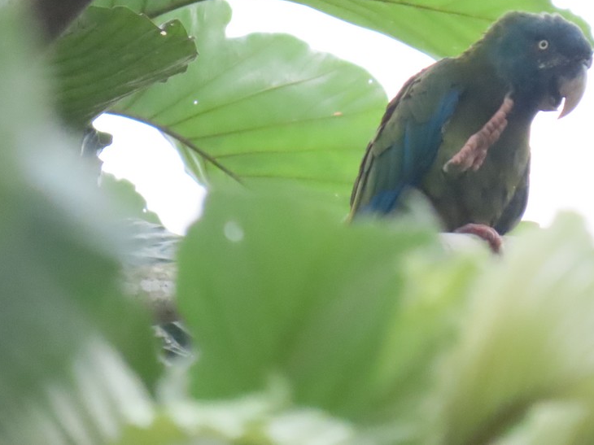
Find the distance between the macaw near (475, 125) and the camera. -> 41 inches
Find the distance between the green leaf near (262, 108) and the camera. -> 36 inches
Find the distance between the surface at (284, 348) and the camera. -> 16 inches
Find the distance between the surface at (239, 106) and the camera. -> 35 inches
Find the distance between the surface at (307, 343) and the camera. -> 16 inches
